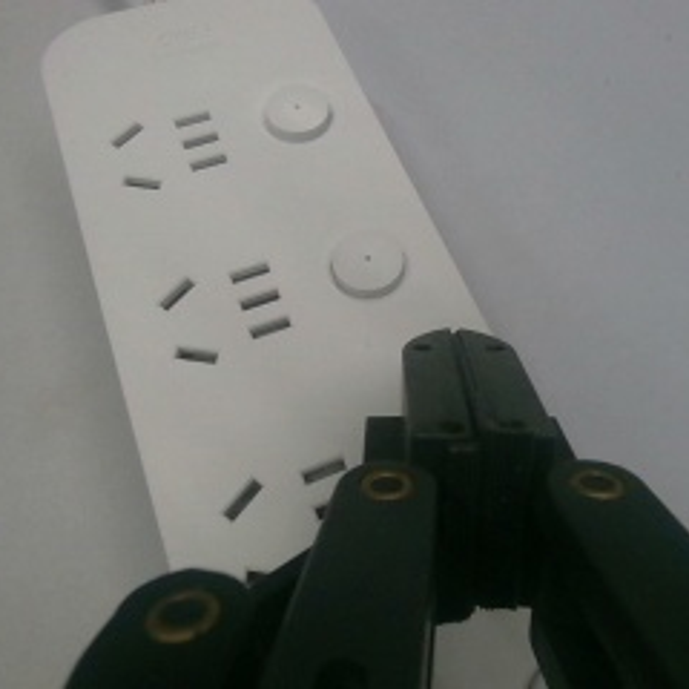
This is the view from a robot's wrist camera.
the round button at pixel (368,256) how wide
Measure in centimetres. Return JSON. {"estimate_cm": 1.4}
